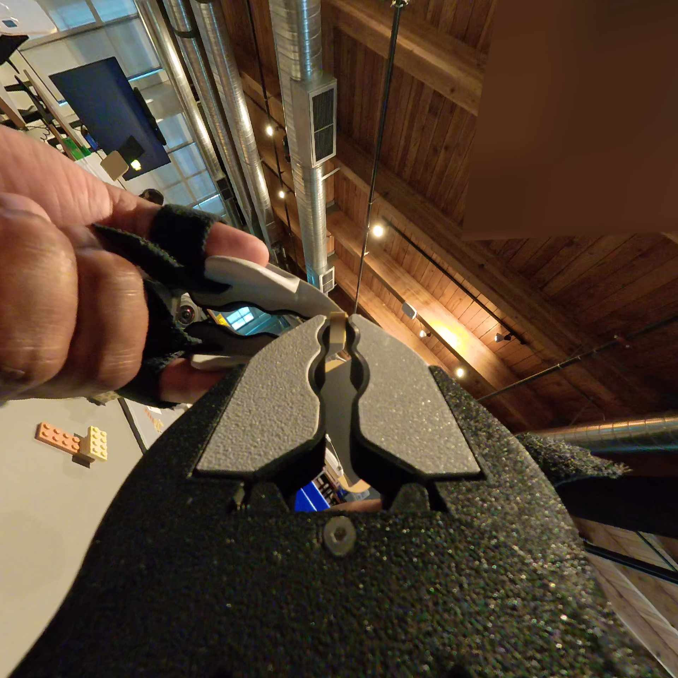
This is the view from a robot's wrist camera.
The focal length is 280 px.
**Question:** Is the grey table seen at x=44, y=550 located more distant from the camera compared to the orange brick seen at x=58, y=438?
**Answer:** no

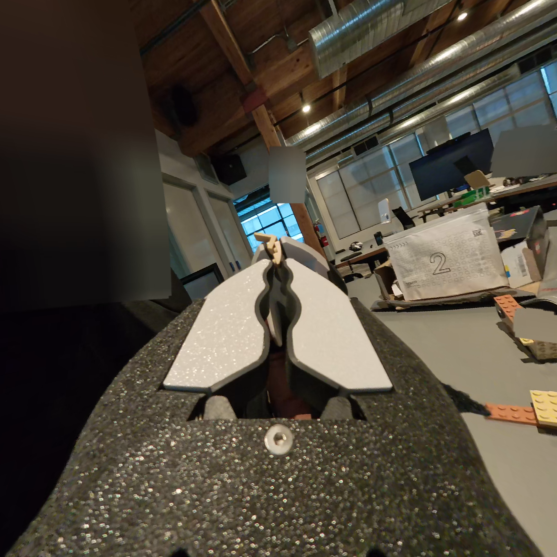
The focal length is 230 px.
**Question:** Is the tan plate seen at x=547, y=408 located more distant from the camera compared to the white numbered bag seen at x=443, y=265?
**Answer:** no

